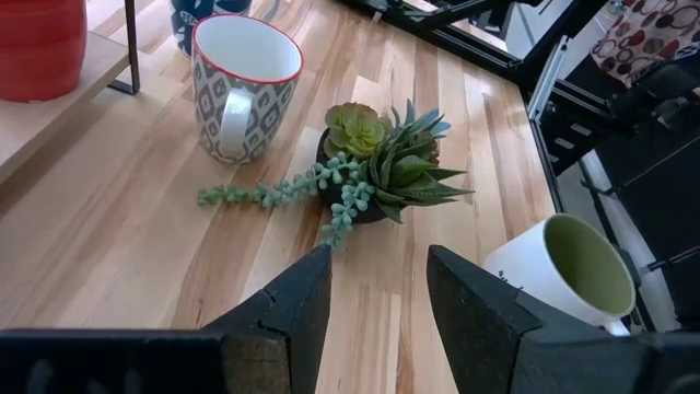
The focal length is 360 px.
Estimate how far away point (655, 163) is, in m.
2.15
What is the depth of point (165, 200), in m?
0.29
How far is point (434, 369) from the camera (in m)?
0.29
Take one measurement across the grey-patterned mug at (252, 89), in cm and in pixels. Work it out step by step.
Actual span ≈ 7.6 cm
Edge pixels: (195, 89), (294, 89)
Apparent span = 294 - 195 = 99 px
